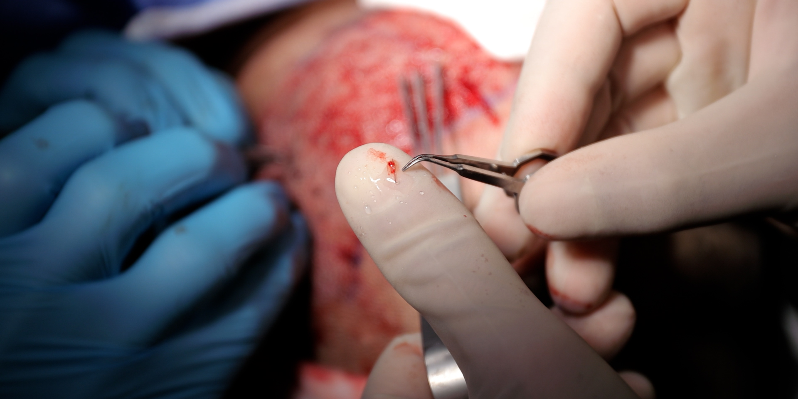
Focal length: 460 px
From where this photo was taken, how far away is the spot at (417, 286) (centimetres)? approx. 11.5 cm
Which has the larger depth value, the metal surgical instrument at pixel (489, 168) or the spot at (40, 176)? the spot at (40, 176)
What's the distance to the spot at (545, 49) from the camera position (centimetres)? approx. 14.4 cm
What is the distance between the camera and the spot at (571, 282) (centimetres)? approx. 14.0 cm
What's the distance between the spot at (40, 176) and the spot at (545, 49) (centimetres)? approx. 17.3 cm
